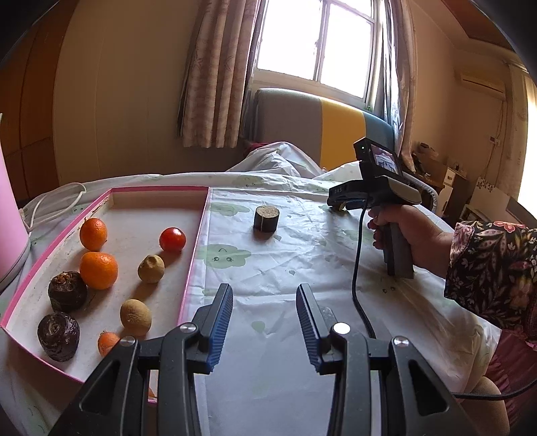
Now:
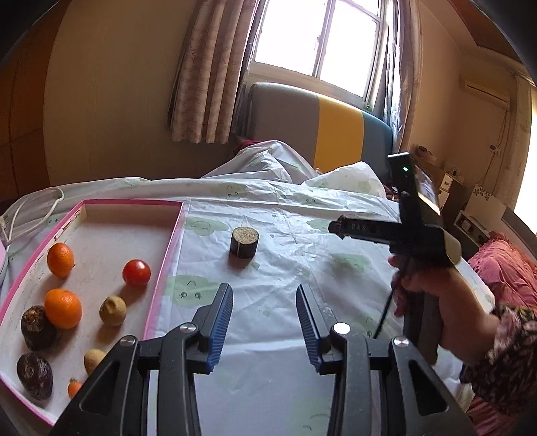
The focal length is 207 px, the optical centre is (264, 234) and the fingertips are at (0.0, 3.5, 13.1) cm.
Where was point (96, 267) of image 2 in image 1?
[128, 240]
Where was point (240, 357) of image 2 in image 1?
[272, 305]
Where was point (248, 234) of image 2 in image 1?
[270, 210]
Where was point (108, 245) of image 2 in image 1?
[139, 223]
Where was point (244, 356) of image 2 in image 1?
[276, 305]
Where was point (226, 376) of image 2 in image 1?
[260, 322]
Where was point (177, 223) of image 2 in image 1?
[206, 204]
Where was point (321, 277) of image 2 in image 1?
[336, 247]
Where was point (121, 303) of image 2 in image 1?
[161, 260]
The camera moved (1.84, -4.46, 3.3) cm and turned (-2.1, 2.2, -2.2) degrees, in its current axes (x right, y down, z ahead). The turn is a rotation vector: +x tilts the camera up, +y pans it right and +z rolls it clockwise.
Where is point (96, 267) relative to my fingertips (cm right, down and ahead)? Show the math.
Same point in image 1: (128, 240)
Lens distortion: too large to triangulate
Depth by eye ~ 18.1 cm
Right of the camera ~ -19.7 cm
Down from the camera ~ 3.8 cm
From the fingertips = (right, down, depth) - fingertips = (-19.7, 3.8, 18.1) - (0.0, 3.5, 13.1) = (-19.7, 0.3, 5.0) cm
Between the fingers? no
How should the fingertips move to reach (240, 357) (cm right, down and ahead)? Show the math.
Same point in image 1: (272, 305)
Lens distortion: too large to triangulate
Depth by eye ~ 15.2 cm
Right of the camera ~ -2.0 cm
Down from the camera ~ 10.3 cm
From the fingertips = (right, down, depth) - fingertips = (-2.0, 10.3, 15.2) - (0.0, 3.5, 13.1) = (-2.0, 6.8, 2.1) cm
Between the fingers? no
